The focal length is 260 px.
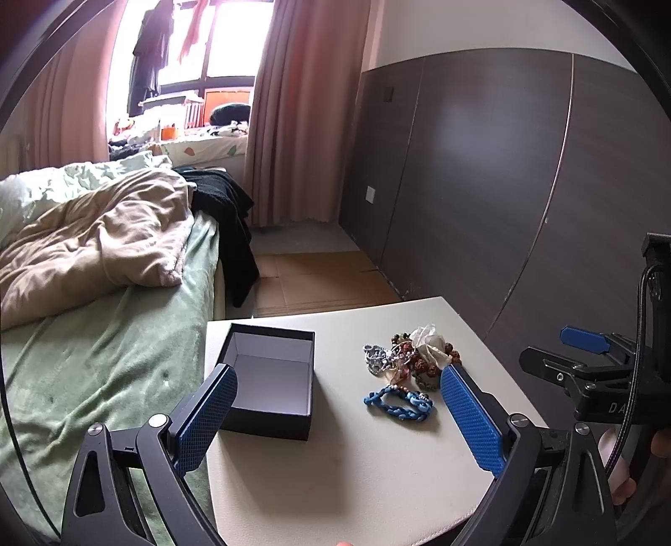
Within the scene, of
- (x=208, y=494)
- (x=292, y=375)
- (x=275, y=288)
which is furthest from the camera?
(x=275, y=288)

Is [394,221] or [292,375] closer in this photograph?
[292,375]

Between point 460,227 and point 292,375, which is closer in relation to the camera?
point 292,375

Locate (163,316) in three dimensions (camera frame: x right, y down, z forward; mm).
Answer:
(-286, 41, 355)

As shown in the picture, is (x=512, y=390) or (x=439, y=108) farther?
(x=439, y=108)

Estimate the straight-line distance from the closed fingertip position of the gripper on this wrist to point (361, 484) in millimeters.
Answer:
184

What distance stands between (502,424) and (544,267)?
2.360ft

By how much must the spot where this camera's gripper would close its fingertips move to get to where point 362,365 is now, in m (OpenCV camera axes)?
(0.036, 0.067, 0.220)

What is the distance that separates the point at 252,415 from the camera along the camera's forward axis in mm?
214

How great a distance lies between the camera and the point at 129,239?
1.370ft

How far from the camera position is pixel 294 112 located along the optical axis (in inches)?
51.45

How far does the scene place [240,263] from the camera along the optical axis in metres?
1.03

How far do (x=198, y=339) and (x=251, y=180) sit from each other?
54.09 inches

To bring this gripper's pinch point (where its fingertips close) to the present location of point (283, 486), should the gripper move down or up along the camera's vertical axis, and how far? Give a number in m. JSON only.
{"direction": "down", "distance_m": 0.158}

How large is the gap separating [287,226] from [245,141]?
69.6cm

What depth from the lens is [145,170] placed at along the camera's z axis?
614 millimetres

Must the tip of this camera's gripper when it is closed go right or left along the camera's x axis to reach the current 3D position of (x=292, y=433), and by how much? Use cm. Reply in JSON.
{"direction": "left", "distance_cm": 4.6}

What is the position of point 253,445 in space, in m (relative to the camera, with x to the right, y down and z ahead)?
(-0.090, 0.164, 0.230)

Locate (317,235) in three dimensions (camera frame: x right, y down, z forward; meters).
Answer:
(-0.135, -0.383, 1.738)

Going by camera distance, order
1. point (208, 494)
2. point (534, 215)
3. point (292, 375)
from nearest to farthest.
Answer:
point (208, 494) → point (292, 375) → point (534, 215)

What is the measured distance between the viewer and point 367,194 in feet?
4.86

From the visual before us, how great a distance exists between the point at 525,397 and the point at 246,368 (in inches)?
16.64

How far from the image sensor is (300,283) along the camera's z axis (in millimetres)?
1264

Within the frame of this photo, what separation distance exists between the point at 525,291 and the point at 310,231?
1443 millimetres

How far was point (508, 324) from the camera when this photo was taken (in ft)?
2.24

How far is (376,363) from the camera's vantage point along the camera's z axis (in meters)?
0.35

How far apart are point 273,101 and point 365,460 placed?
1657 mm
